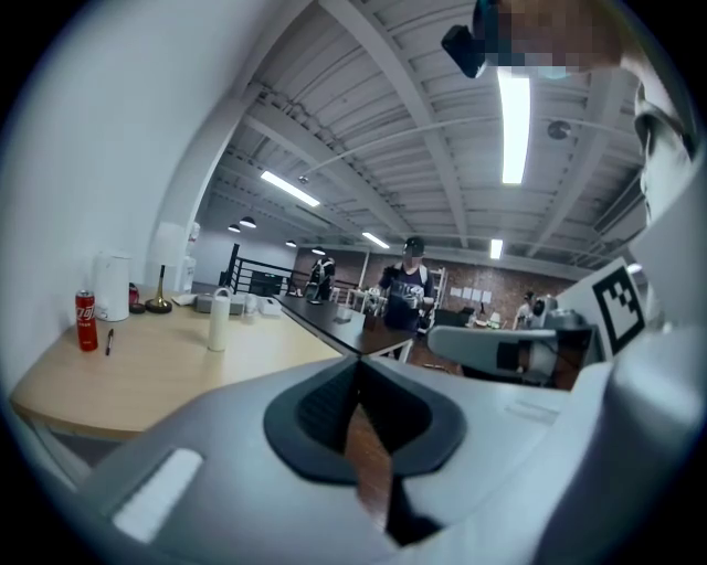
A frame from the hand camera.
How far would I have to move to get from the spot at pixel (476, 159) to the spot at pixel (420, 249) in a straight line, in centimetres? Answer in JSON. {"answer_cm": 158.5}
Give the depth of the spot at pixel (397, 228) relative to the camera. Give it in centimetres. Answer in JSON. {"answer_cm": 388.8}
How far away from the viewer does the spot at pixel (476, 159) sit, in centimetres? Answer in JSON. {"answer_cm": 157.2}
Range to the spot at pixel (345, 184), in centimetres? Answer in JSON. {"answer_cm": 250.9}
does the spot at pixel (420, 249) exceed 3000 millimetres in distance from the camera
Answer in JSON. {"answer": false}
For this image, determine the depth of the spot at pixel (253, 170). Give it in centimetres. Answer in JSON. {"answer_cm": 286.2}
